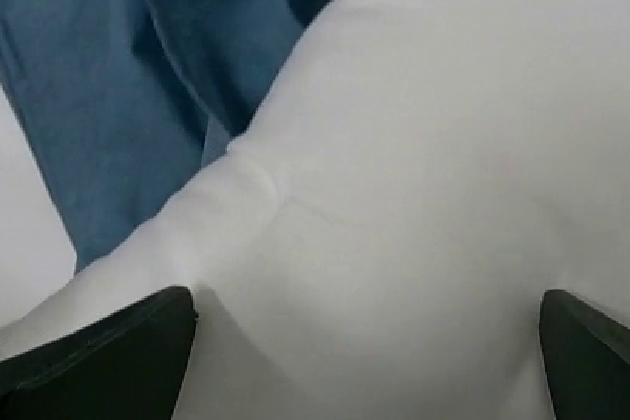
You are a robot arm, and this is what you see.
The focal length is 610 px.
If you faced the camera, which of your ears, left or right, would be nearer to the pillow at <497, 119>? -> left
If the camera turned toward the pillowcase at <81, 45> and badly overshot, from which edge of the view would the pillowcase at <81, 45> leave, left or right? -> right
